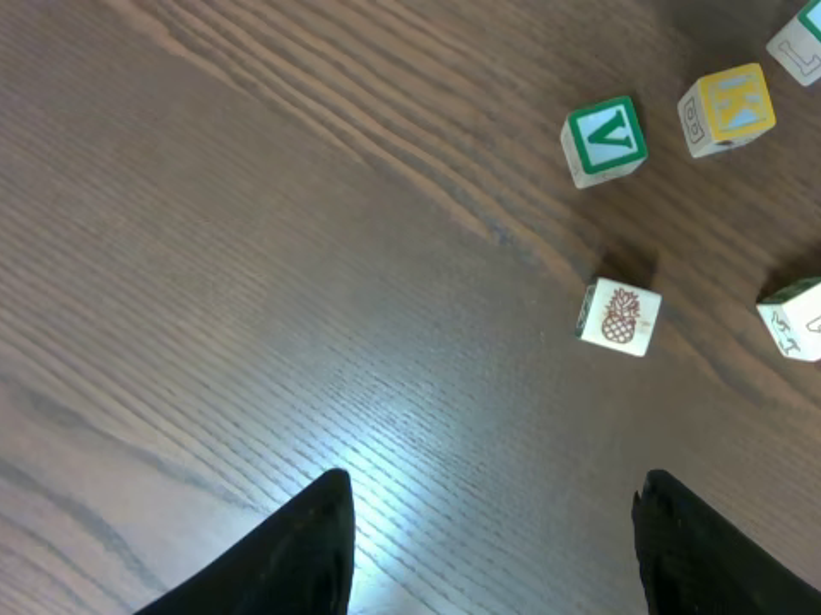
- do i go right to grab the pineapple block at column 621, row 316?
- Yes
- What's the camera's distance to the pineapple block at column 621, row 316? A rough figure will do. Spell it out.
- Twenty-five centimetres
